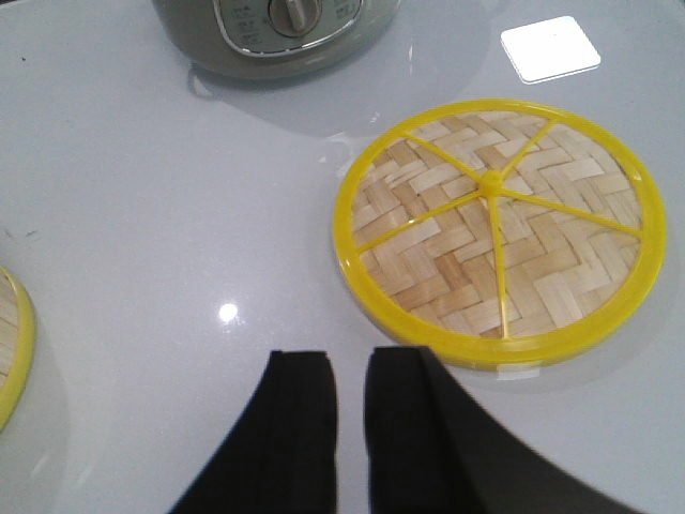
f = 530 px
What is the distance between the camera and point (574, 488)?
Maybe 0.068 m.
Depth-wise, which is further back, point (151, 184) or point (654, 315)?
Point (151, 184) is deeper.
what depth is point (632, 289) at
About 0.321 m from the camera.
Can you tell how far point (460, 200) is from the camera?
Around 0.352 m.
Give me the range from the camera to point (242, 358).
It's roughly 0.358 m from the lens.
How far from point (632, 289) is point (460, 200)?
approx 0.115 m
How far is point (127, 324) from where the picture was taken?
It's 0.386 m away.
